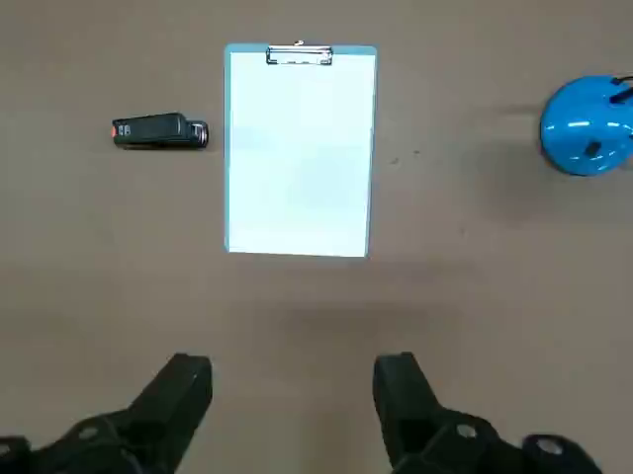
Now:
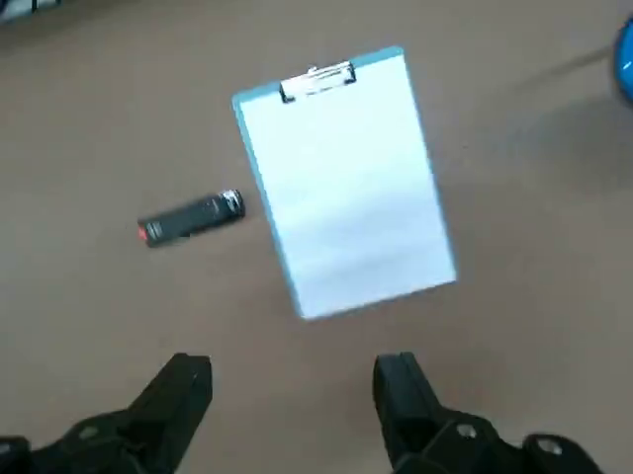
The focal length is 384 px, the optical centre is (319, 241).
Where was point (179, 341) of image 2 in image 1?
[122, 240]
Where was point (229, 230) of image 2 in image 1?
[190, 156]
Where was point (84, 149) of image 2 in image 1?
[88, 48]
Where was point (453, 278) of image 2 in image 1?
[365, 255]
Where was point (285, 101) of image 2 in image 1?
[268, 62]
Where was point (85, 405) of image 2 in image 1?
[17, 270]
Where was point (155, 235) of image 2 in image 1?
[123, 134]
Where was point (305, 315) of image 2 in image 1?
[230, 247]
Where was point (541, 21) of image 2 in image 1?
[494, 66]
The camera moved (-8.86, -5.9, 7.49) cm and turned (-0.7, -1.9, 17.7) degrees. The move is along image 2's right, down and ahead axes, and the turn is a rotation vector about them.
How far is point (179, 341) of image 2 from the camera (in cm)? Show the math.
Same point in image 1: (122, 240)
Lens distortion: small
With the camera's turn undone = (122, 240) rotated by (0.7, 1.9, -17.7) degrees = (146, 292)
Shift in y = 292 - 341 = -49 px
Pixels from centre = 292 - 241 = 51 px
Depth = (focal length * move down - pixels from centre * move ahead) / shift = (384 * (-5.9) - 51 * 7.49) / (-49) = (-2265.6 - 381.99) / (-49) = -2647.59 / (-49) = 54.0 cm
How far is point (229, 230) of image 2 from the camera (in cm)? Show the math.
Same point in image 1: (190, 156)
Lens distortion: small
With the camera's turn undone = (190, 156) rotated by (0.7, 1.9, -17.7) degrees = (183, 193)
Shift in x = 183 - 229 = -46 px
Pixels from centre = 183 - 319 = -136 px
Depth = (focal length * move right - pixels from centre * move ahead) / shift = (384 * (-8.86) - (-136) * 7.49) / (-46) = (-3402.24 - (-1018.64)) / (-46) = -2383.6 / (-46) = 51.8 cm
